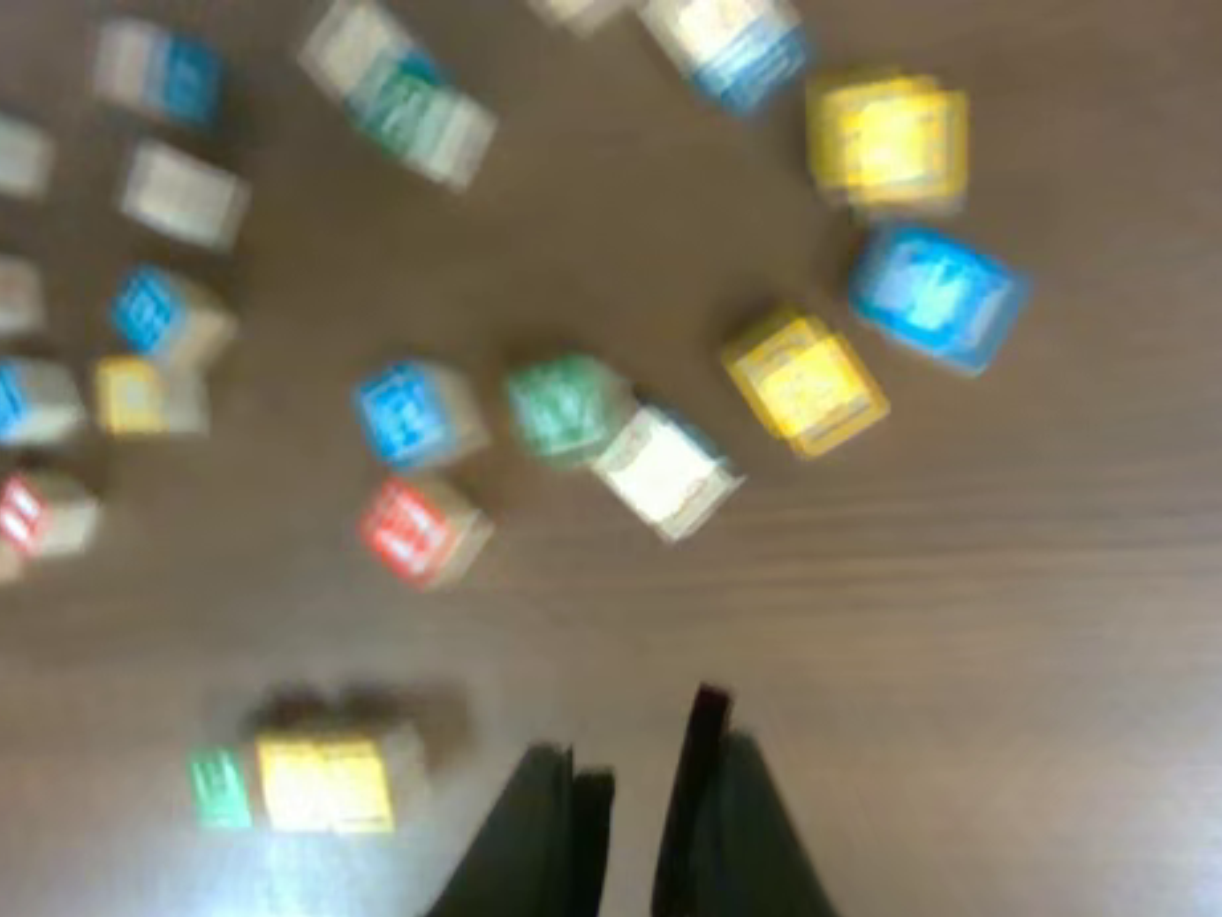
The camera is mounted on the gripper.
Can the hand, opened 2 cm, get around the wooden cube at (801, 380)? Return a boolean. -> false
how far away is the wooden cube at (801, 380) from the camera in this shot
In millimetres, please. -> Close to 275 mm.
